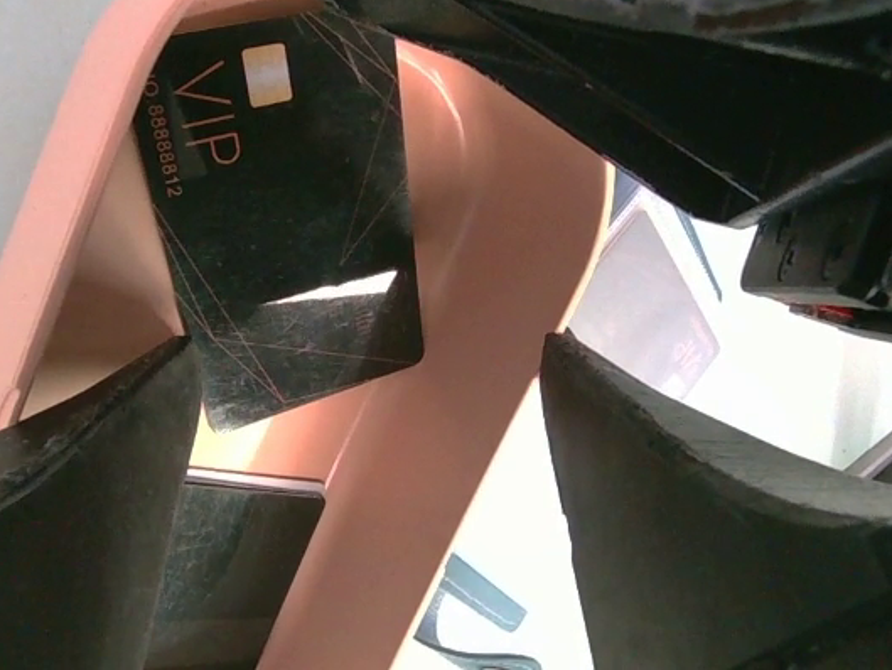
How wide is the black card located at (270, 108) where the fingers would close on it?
52 mm
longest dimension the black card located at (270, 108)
81 mm
